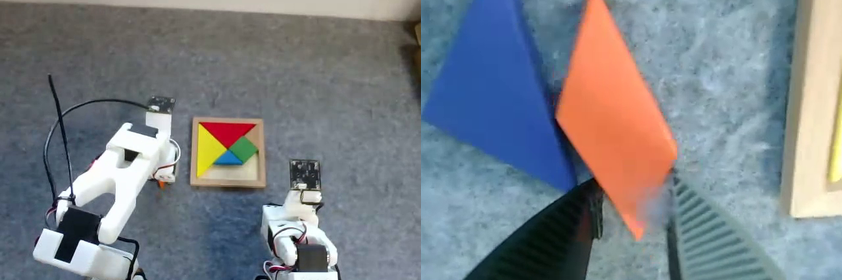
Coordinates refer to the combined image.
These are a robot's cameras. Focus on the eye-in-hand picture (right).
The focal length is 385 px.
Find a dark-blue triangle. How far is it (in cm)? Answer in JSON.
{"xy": [495, 90], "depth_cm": 10.5}
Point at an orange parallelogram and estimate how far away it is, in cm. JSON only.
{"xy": [610, 107], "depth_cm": 10.4}
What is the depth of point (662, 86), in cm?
11.0
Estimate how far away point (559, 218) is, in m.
0.11
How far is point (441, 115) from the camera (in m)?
0.11
